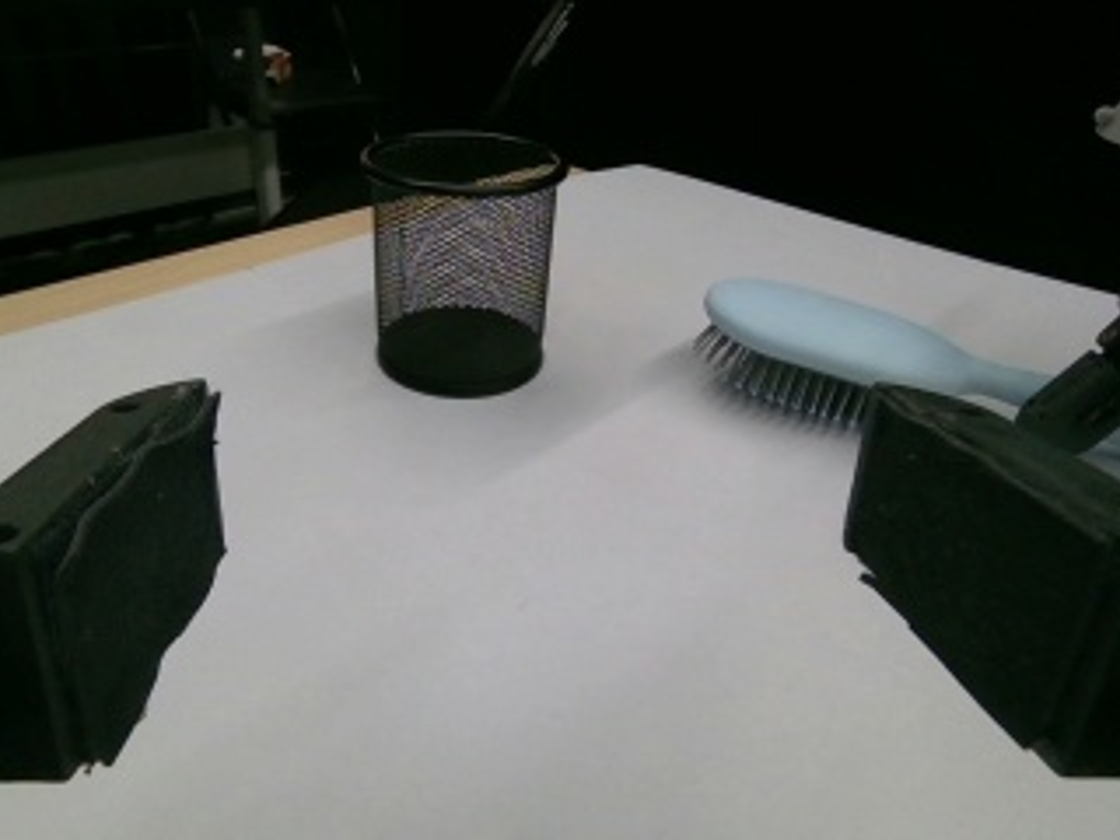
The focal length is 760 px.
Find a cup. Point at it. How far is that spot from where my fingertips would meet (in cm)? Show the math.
Where the fingertips would meet: pixel (554, 433), depth ≈ 11.2 cm
Cup: pixel (463, 264), depth ≈ 31.5 cm
Forward = object depth - fingertip depth = 31.5 - 11.2 = 20.3 cm
Right of the fingertips ≈ -1.9 cm
Down from the fingertips ≈ -6.7 cm
Straight-line distance = √(forward² + right² + down²) = √(20.3² + (-1.9)² + (-6.7)²) = 21.5 cm
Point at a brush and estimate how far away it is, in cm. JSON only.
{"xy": [827, 351], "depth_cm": 32.8}
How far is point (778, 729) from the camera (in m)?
0.21
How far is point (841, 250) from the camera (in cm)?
53.7
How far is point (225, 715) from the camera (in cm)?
21.1
